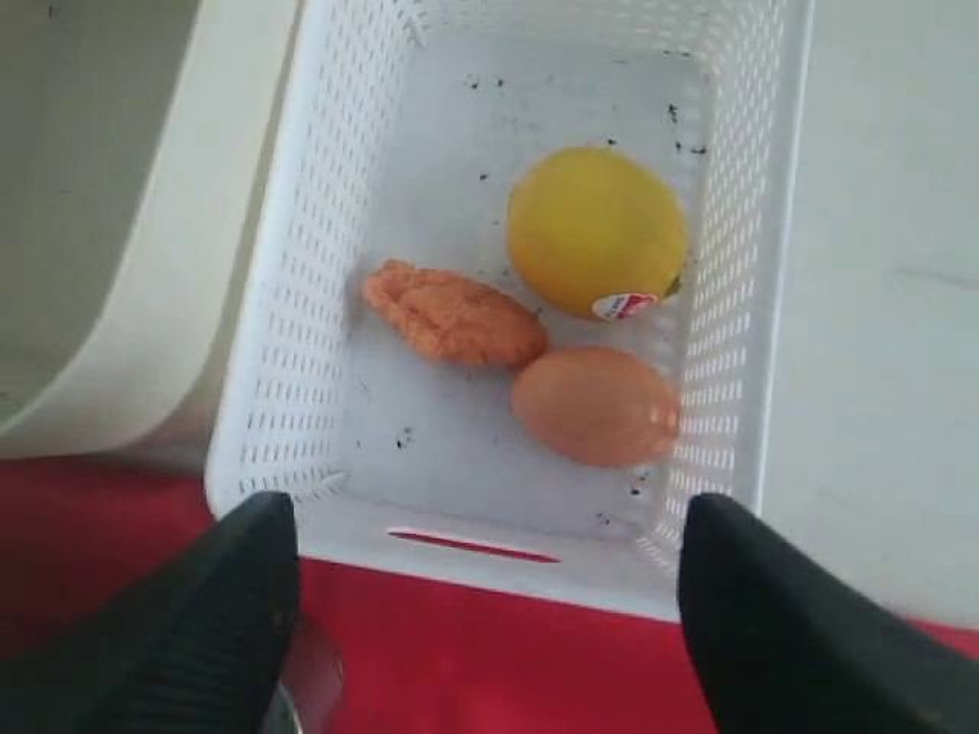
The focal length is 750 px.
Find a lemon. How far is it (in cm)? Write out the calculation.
Position in the image: (597, 230)
Endpoints: (508, 230), (687, 230)
Apparent size = 687 − 508 = 179 px
Actual size ≈ 6.1 cm
Distance from the camera = focal length × actual size ÷ apparent size = 750 × 6.1 ÷ 179 = 25.6 cm
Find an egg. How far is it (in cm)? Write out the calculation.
Position in the image: (595, 404)
Endpoints: (513, 406), (679, 406)
Apparent size = 679 − 513 = 166 px
Actual size ≈ 5.7 cm
Distance from the camera = focal length × actual size ÷ apparent size = 750 × 5.7 ÷ 166 = 25.8 cm
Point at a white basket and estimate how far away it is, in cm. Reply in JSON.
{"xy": [735, 306], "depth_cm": 22.8}
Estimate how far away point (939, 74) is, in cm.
30.1
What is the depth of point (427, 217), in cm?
30.5
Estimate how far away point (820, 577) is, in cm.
9.0
